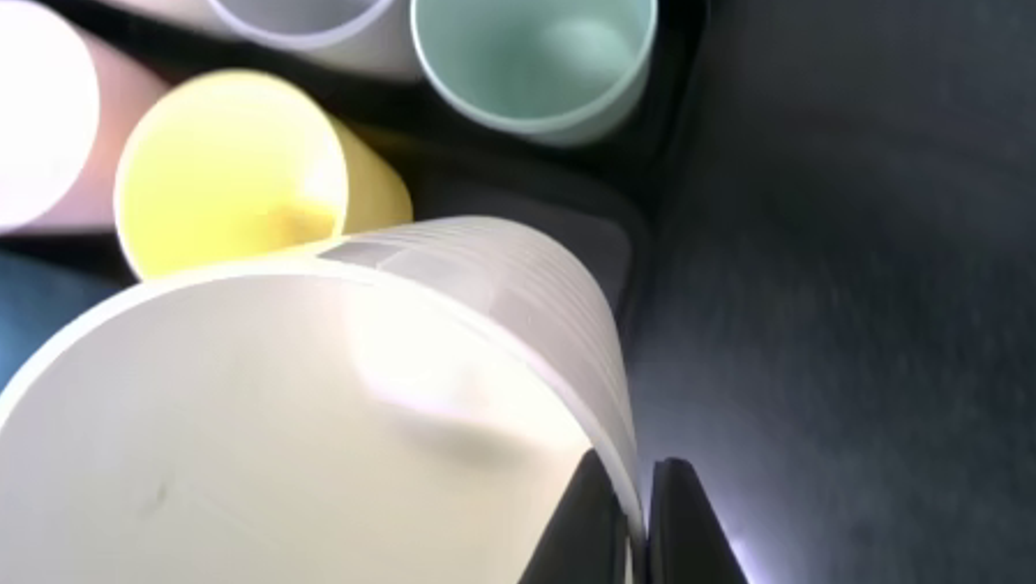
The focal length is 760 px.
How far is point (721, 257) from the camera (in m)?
0.310
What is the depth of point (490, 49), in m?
0.273
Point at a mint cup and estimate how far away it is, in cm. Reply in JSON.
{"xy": [534, 15], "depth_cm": 28.3}
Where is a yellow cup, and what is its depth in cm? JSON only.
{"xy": [234, 176], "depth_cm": 24.9}
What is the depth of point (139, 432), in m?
0.108
